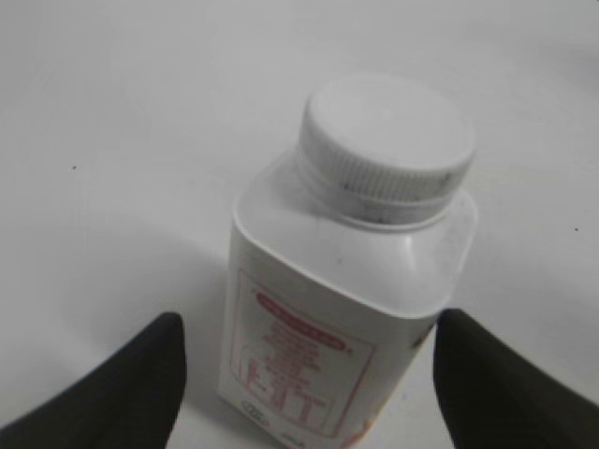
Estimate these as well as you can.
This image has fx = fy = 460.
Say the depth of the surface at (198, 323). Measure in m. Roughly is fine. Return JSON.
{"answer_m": 0.17}

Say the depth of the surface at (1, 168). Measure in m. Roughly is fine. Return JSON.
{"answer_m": 0.19}

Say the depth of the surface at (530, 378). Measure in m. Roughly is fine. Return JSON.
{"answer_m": 0.08}

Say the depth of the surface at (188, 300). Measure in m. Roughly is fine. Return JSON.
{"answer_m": 0.17}

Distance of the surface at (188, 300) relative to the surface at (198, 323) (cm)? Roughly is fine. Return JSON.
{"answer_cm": 1}

